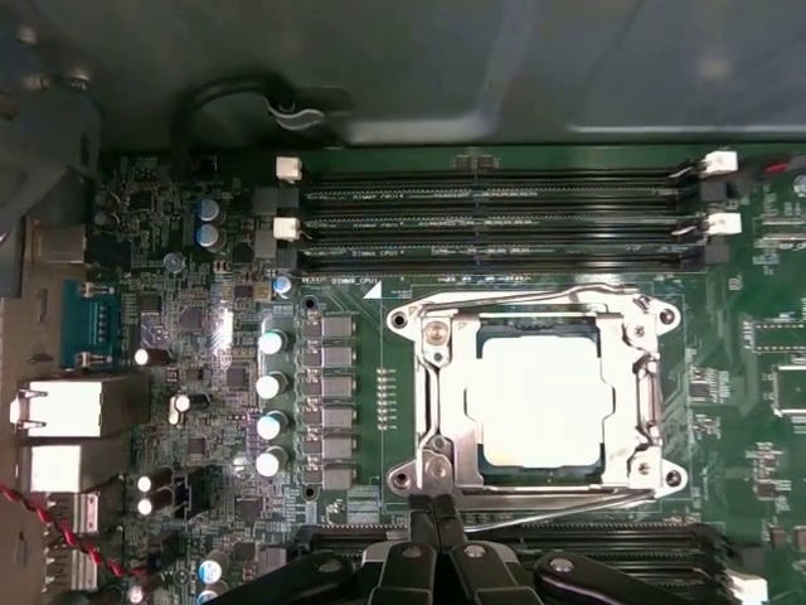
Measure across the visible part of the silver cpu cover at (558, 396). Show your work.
Real span ≈ 8.3 cm
Opposite edges: (415, 403), (659, 392)
Span in the image = √((659 - 415)² + (403 - 392)²) = 244 px
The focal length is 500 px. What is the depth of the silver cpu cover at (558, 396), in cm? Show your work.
Depth = focal length × real span / span in the image = 500 × 8.3 / 244 = 17.0 cm
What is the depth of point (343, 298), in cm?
17.7
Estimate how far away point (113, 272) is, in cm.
18.0
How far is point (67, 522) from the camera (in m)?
0.16
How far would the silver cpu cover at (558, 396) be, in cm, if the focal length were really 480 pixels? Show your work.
Depth = focal length × real span / span in the image = 480 × 8.3 / 244 = 16.3 cm
